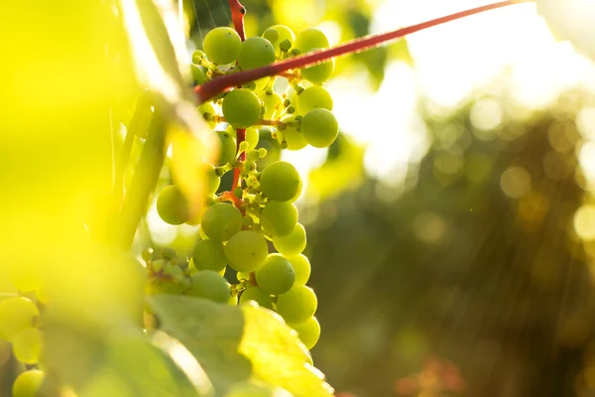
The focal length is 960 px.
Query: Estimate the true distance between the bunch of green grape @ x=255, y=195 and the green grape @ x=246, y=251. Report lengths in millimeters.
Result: 26
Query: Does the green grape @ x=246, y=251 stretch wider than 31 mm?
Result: nope
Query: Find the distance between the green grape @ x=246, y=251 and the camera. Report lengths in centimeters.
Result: 33.5
